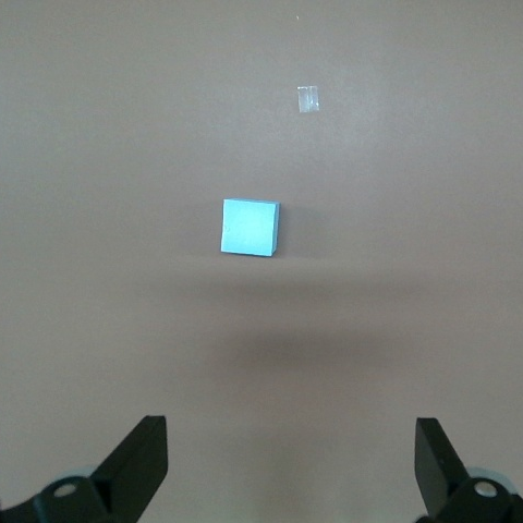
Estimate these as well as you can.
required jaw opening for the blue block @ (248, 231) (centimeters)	6.3
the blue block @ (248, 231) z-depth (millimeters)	490
